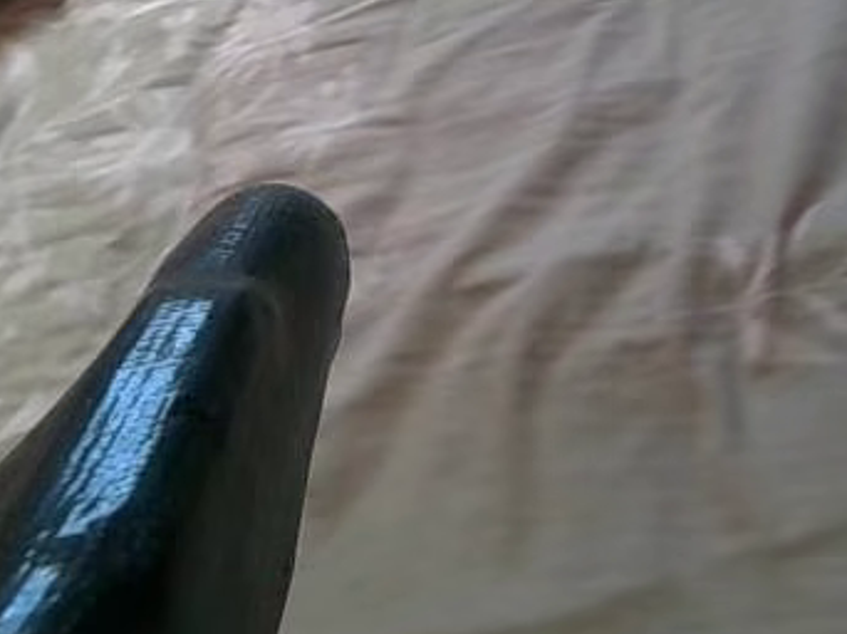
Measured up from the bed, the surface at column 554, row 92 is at 0 in.
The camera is 14 in above the bed.
